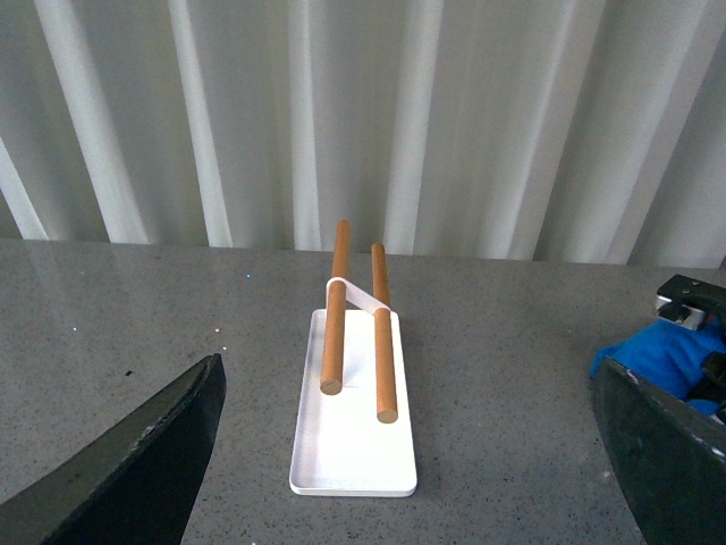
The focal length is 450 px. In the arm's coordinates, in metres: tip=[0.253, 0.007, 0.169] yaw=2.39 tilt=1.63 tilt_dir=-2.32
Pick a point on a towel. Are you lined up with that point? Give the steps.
Towel: at (669, 352)
Spot straight below the gripper: below the image
Offset right in the image ≈ 0.272 m
Offset up in the image ≈ 0.247 m
Image right, in the arm's axes = (cos(yaw), sin(yaw)) = (cos(2.39), sin(2.39)) = (-0.731, 0.683)
Image up, in the arm's axes = (-sin(yaw), cos(yaw)) = (-0.683, -0.731)
Move = offset right · image right + offset up · image up = 0.272 · (-0.731, 0.683) + 0.247 · (-0.683, -0.731) = (-0.368, 0.005) m
Target = tip + move = (0.253, 0.007) + (-0.368, 0.005) = (-0.115, 0.012) m
Distance to move = √((-0.368)² + 0.005²) = 0.368 m
Lined up (within 0.02 m)? 0.368 ≥ 0.02, so no
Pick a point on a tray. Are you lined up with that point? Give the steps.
Tray: at (352, 437)
Spot straight below the gripper: below the image
Offset right in the image ≈ -0.011 m
Offset up in the image ≈ 0.228 m
Image right, in the arm's axes = (cos(yaw), sin(yaw)) = (cos(2.39), sin(2.39)) = (-0.731, 0.683)
Image up, in the arm's axes = (-sin(yaw), cos(yaw)) = (-0.683, -0.731)
Move = offset right · image right + offset up · image up = -0.011 · (-0.731, 0.683) + 0.228 · (-0.683, -0.731) = (-0.148, -0.174) m
Target = tip + move = (0.253, 0.007) + (-0.148, -0.174) = (0.105, -0.167) m
Distance to move = √((-0.148)² + (-0.174)²) = 0.228 m
Lined up (within 0.02 m)? 0.228 ≥ 0.02, so no
